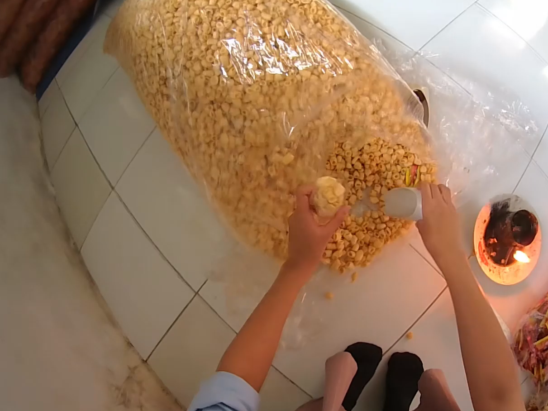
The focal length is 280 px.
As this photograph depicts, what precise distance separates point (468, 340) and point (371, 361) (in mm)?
273

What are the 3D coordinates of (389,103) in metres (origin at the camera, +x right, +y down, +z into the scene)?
(0.208, -0.196, 0.461)

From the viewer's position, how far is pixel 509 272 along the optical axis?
423mm

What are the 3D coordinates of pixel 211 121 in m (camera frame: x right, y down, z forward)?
(-0.110, -0.144, 0.453)

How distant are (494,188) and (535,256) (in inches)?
7.51

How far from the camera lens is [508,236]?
1.295 ft

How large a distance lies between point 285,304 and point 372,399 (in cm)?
32.5

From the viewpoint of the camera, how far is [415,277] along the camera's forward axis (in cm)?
48.4

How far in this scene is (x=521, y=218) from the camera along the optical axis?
38.9 cm

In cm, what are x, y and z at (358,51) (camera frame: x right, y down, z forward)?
(13.7, -27.8, 42.2)

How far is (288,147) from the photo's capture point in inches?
18.86

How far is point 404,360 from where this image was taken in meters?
0.469

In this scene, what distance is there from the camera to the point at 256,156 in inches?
18.62

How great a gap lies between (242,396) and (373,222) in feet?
1.279

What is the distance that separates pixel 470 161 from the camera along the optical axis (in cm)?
45.1

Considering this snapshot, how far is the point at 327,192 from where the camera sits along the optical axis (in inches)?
13.79

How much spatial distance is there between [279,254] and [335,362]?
22.6 cm
